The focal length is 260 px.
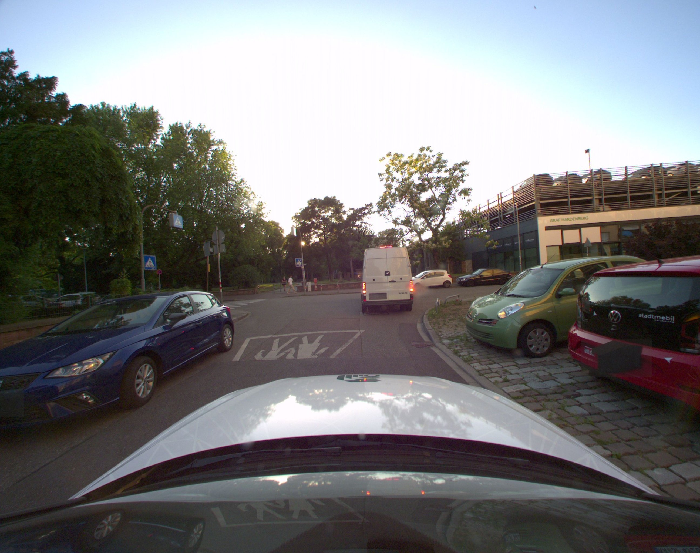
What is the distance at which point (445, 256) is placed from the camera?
34.8 m

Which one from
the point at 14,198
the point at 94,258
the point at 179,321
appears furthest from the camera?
the point at 94,258

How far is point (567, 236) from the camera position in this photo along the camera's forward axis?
24601mm

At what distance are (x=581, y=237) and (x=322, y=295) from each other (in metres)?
24.6

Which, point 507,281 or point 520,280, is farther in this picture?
point 507,281

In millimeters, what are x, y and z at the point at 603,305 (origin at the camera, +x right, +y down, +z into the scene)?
(2711, 333, 2855)

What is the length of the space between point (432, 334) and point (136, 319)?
6.13 meters

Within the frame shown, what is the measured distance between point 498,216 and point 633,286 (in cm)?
3287

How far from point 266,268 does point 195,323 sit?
3545cm

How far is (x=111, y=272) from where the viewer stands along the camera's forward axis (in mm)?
28134

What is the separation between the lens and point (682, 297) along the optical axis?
7.28 ft

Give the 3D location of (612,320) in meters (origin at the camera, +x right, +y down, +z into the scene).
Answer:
(2.73, 0.47, 2.77)

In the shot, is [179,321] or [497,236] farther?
[497,236]

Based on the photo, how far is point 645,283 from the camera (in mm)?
2551

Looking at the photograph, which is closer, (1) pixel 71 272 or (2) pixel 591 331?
(2) pixel 591 331

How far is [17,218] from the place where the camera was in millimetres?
5810

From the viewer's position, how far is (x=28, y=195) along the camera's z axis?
611 centimetres

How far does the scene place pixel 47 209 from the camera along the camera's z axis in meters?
6.11

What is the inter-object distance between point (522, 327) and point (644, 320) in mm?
2042

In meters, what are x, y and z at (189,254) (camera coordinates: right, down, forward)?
(-19.63, -2.42, 31.18)

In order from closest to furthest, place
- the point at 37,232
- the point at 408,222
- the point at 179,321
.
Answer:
the point at 179,321 → the point at 37,232 → the point at 408,222

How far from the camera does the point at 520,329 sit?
4446 millimetres

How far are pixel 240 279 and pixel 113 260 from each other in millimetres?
17501
